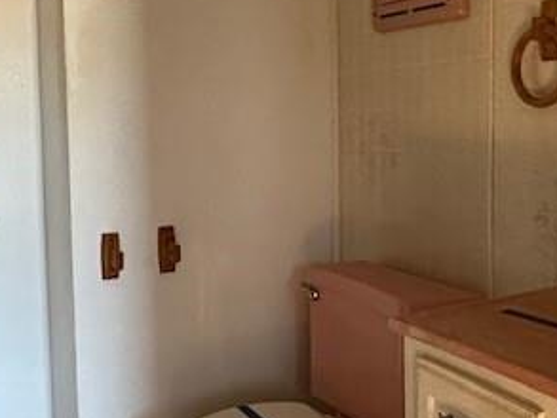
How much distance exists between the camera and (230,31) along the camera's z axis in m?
2.10

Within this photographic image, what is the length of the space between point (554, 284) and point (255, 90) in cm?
104

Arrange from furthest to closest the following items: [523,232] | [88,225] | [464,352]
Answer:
[88,225], [523,232], [464,352]

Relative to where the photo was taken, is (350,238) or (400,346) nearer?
(400,346)

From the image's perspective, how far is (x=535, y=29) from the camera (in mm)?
1462

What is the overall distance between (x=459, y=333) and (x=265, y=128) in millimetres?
1223

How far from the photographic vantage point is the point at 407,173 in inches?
76.0

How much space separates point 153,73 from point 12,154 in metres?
0.57

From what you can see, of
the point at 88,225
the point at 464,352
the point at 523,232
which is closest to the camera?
the point at 464,352

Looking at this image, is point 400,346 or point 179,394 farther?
point 179,394

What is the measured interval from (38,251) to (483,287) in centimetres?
137

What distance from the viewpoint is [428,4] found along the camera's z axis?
5.73 ft

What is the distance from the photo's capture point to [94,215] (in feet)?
6.48

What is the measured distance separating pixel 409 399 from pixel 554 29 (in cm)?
78

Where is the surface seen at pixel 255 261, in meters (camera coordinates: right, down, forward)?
(-0.07, 0.15, 2.22)

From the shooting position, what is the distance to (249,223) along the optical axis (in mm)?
2201

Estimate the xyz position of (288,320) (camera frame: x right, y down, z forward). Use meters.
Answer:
(0.03, 0.34, 2.30)

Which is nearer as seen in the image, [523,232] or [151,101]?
[523,232]

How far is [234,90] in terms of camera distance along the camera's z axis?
2.13 m

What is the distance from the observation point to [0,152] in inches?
88.6

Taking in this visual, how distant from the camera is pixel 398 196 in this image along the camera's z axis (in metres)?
1.98

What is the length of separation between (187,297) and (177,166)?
1.24 ft

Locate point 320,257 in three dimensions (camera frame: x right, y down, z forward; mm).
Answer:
(133, 149, 2317)
